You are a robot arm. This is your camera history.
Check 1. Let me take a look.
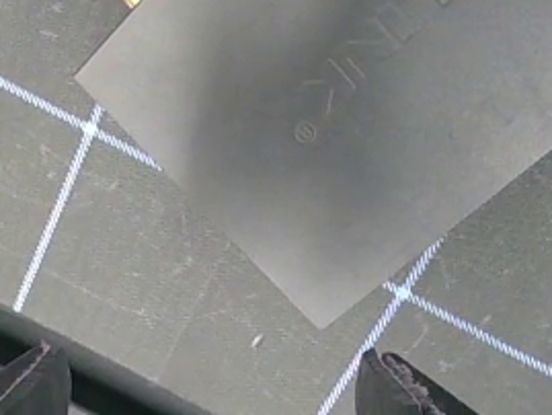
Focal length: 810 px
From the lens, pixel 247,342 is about 0.262 metres away.
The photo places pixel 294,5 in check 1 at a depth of 0.204 metres.
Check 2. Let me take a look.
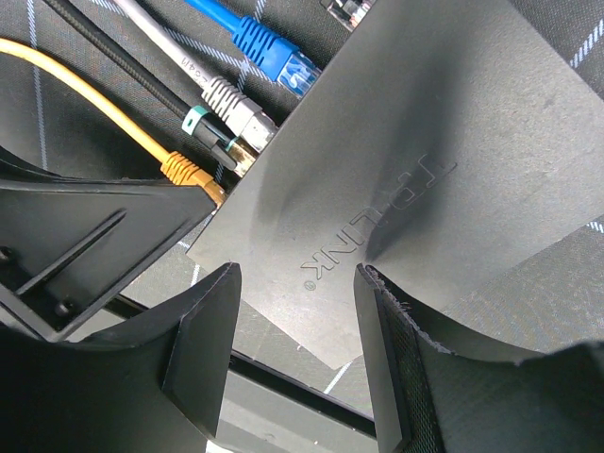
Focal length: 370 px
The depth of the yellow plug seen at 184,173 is 0.170 metres.
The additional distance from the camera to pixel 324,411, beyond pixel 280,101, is 0.106 metres.
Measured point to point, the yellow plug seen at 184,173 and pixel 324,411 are 0.193 metres apart.
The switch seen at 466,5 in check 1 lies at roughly 0.199 metres from the camera.
